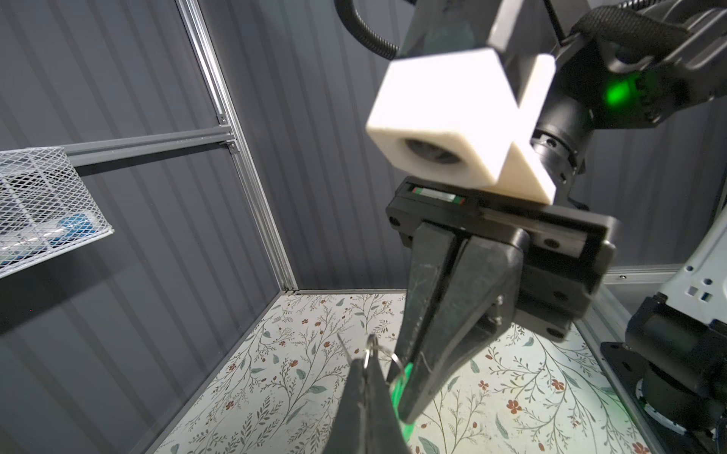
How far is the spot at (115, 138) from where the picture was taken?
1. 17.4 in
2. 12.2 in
1
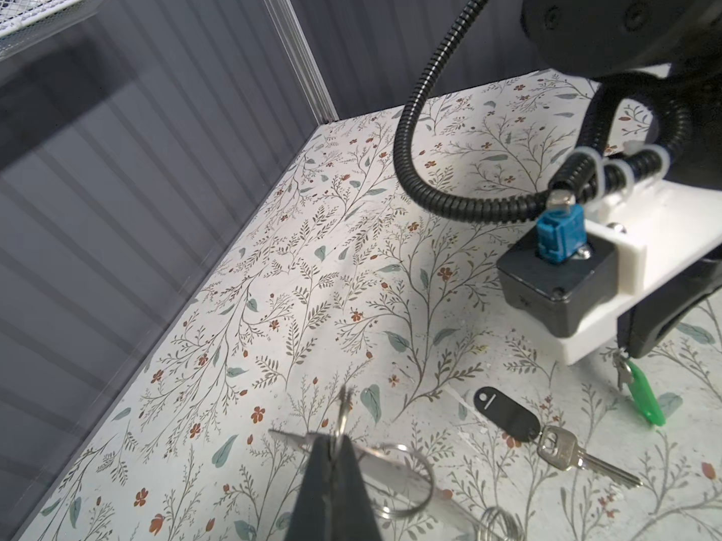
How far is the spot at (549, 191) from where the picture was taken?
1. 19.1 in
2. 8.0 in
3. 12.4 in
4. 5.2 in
4
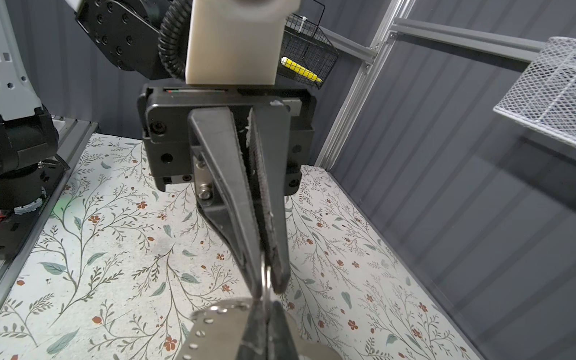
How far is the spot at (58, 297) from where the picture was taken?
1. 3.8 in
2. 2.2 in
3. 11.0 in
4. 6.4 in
3
